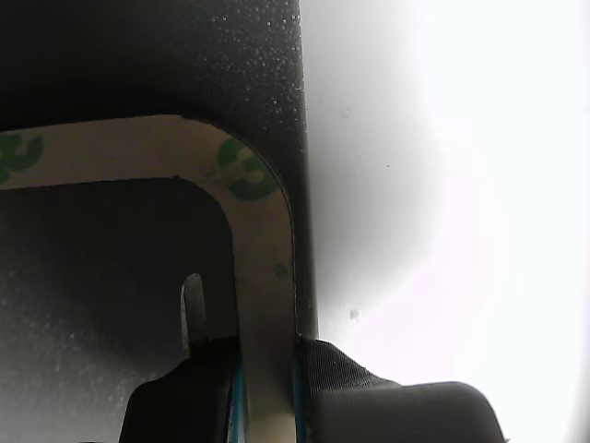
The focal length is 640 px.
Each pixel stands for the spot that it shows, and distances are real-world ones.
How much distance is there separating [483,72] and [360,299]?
0.06 meters

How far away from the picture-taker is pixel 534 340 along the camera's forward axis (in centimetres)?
14.6

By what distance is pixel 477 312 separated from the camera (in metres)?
0.14

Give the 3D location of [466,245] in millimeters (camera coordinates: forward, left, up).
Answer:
(132, -34, -2)

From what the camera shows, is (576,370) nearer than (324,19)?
No

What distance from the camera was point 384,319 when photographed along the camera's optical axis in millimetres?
139

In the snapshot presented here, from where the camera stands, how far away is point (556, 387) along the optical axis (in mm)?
155

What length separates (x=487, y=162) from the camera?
0.406 ft

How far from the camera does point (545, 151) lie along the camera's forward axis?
0.405ft

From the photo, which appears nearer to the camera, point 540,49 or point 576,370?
point 540,49

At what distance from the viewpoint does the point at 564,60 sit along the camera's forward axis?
114 millimetres

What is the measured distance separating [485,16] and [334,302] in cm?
6.8

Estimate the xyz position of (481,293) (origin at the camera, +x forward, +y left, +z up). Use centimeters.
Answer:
(13.8, -4.0, -1.3)

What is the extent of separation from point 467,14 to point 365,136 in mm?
32

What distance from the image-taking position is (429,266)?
0.13 m

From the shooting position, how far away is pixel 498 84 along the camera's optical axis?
0.12 m

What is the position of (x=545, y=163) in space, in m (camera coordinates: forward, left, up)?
(0.125, -0.051, 0.015)

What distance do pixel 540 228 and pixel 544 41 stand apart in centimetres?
4.2
